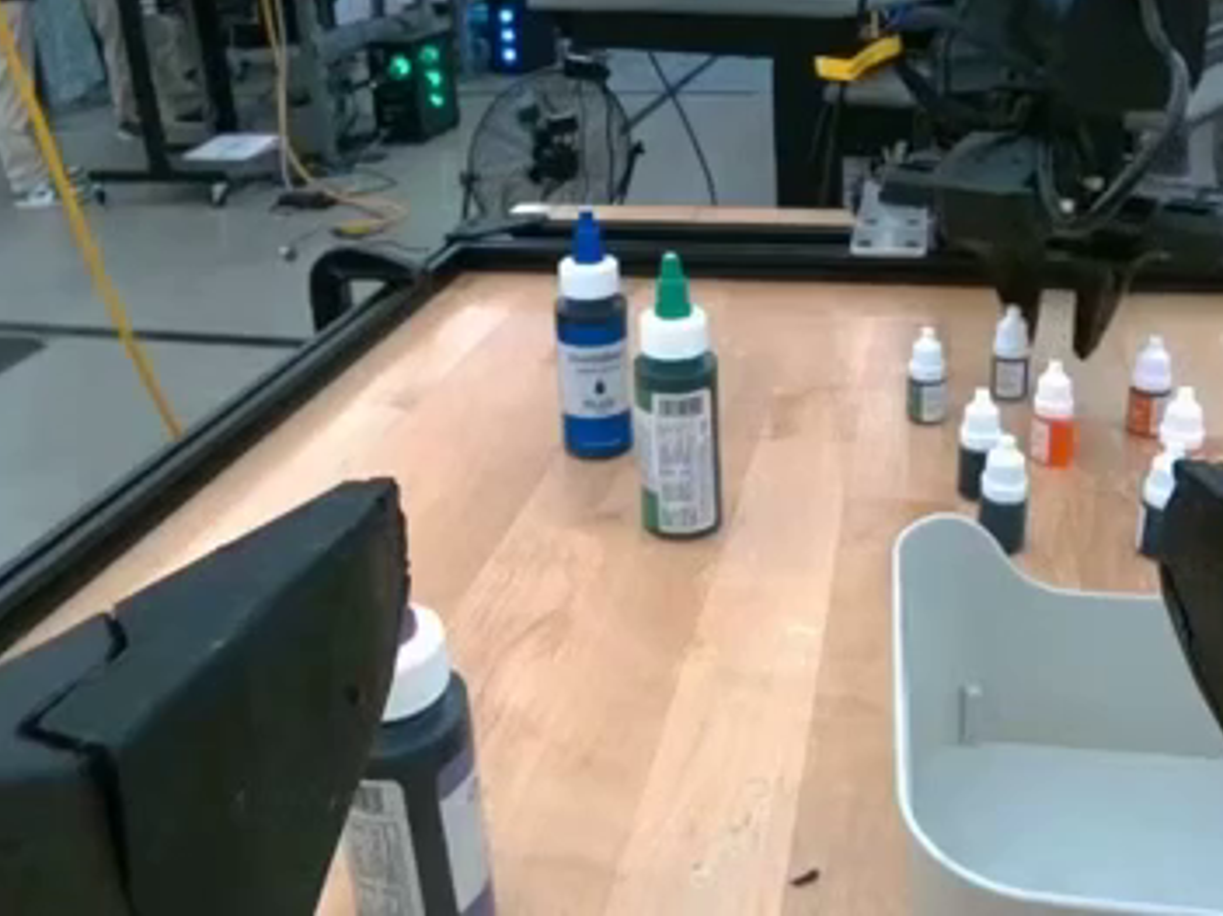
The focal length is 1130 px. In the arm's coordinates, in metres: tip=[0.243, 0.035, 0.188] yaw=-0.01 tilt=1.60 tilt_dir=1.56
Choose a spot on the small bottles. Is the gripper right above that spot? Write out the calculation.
Small bottles: pixel (1050, 409)
Going straight down, the gripper lands: below the image
Offset right in the image: about 0.150 m
Offset up in the image: about 0.364 m
Image right, in the arm's axes = (cos(yaw), sin(yaw)) = (cos(-0.01), sin(-0.01)) = (1.000, -0.010)
Image up, in the arm's axes = (-sin(yaw), cos(yaw)) = (0.010, 1.000)
Move = offset right * image right + offset up * image up = 0.150 * (1.000, -0.010) + 0.364 * (0.010, 1.000) = (0.154, 0.362) m
Goal = tip + move = (0.243, 0.035) + (0.154, 0.362) = (0.397, 0.397) m
Length of the move = sqrt(0.154^2 + 0.362^2) = 0.393 m
Lined up (within 0.02 m)? 0.393 >= 0.02, so no
